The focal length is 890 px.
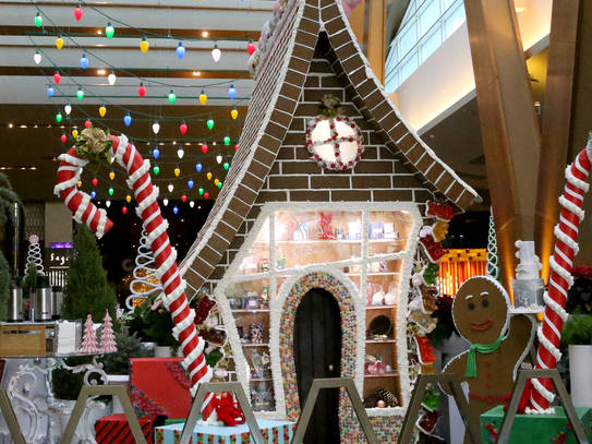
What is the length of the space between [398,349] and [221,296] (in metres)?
1.67

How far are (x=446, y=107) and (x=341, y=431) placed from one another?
1070 cm

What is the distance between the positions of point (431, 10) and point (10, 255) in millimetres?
16970

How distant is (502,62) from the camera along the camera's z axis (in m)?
11.0

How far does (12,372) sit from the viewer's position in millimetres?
9220

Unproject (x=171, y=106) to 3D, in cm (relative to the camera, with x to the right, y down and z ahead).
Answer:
(-308, -286, 2191)

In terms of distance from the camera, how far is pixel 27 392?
6949 millimetres

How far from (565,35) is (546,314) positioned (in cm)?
408

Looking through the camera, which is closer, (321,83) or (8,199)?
(8,199)

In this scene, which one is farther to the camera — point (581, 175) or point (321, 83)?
point (321, 83)

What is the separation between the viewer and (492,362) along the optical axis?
712 cm

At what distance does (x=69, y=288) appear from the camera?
1084cm

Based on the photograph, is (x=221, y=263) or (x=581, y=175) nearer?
(x=581, y=175)

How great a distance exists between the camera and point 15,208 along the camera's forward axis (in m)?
5.83

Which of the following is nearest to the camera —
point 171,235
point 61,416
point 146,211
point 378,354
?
point 146,211

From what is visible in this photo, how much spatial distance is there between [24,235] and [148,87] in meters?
9.16

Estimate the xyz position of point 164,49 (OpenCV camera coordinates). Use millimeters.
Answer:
(-2953, -3854, 19780)

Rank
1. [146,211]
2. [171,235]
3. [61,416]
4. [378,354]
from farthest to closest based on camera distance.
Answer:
[171,235] → [378,354] → [61,416] → [146,211]

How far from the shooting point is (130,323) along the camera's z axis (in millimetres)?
10197

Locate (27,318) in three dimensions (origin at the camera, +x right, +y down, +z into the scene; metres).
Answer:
(-4.10, 1.47, 13.42)

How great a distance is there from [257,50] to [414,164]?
2.50 meters

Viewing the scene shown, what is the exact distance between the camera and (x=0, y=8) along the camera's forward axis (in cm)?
1843

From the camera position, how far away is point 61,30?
18.2m
